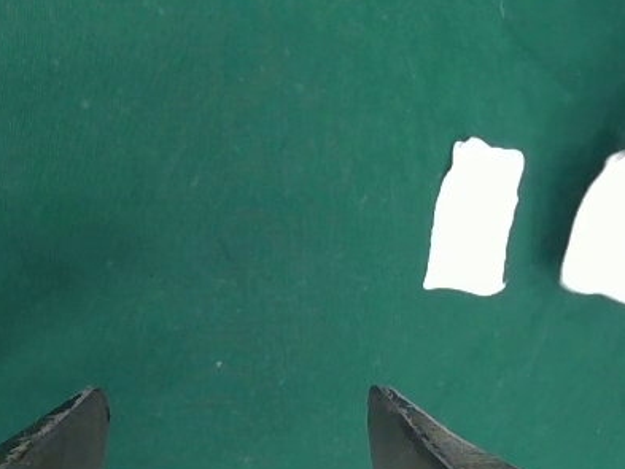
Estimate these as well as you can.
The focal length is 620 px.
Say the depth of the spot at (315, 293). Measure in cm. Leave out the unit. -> 24.9
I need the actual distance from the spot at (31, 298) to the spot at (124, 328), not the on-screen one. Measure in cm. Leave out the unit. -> 3.3
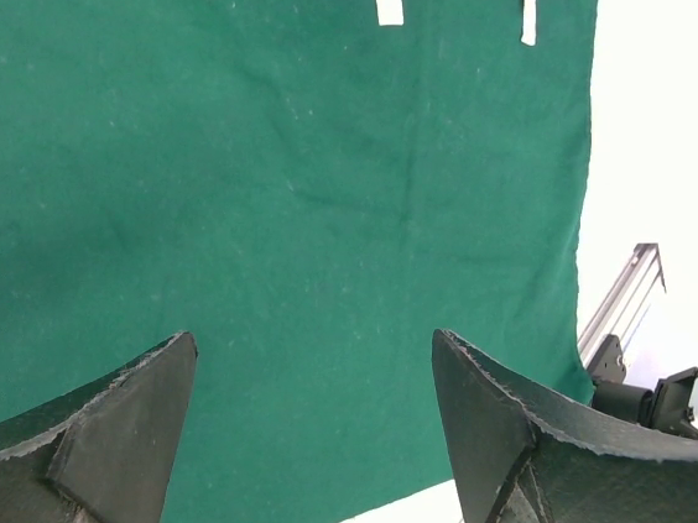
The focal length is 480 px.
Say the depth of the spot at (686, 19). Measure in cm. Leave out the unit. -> 55.8
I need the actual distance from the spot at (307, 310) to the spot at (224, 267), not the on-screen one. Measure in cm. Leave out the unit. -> 6.6
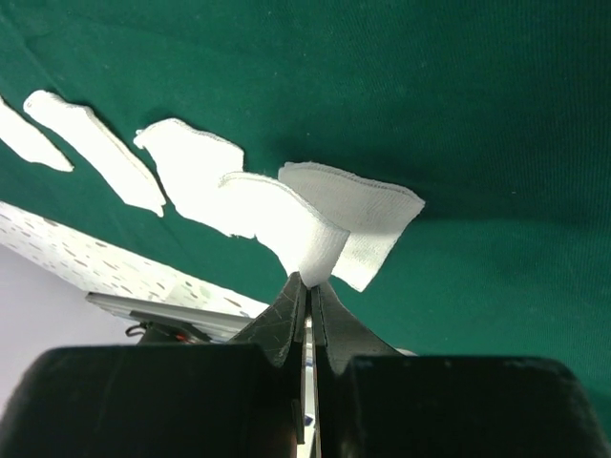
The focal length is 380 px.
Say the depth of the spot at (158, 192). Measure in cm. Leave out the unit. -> 19.7
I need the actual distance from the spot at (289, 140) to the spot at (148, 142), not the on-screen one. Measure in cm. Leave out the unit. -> 7.0
